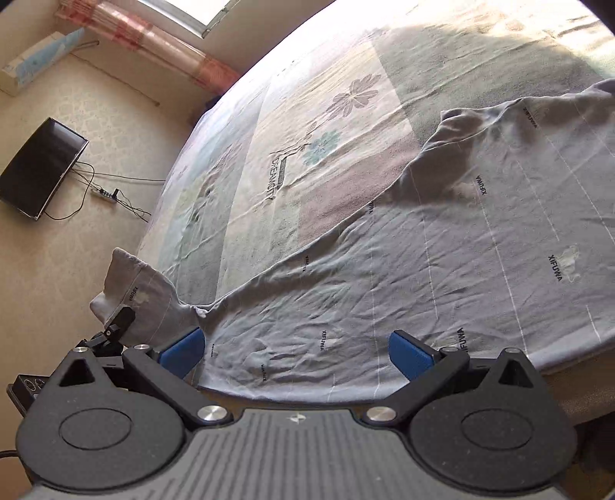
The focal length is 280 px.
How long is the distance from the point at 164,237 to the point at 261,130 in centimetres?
47.7

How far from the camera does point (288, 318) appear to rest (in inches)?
11.56

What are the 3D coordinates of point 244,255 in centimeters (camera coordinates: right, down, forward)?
(-7.8, -1.3, 41.7)

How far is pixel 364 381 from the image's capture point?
0.673ft

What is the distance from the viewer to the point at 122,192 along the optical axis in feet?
5.791

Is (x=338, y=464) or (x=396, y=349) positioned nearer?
(x=338, y=464)

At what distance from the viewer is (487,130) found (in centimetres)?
19.2

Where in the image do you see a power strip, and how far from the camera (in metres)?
[104, 192], 1.623 metres

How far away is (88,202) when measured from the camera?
1.545 meters

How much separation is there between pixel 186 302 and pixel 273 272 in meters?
0.262

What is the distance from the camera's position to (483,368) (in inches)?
2.91

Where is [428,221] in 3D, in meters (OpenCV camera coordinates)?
(0.108, -0.035, 0.218)

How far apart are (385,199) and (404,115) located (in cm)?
13.0

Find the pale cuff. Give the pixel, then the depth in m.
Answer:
(135, 285), 0.297 m

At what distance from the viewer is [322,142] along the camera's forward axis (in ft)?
1.318

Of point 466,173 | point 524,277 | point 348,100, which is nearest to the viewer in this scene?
point 524,277

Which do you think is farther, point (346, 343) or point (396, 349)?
point (346, 343)

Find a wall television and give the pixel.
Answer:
(39, 169)

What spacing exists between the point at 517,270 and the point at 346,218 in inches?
6.76

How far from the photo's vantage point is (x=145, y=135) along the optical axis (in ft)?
6.693
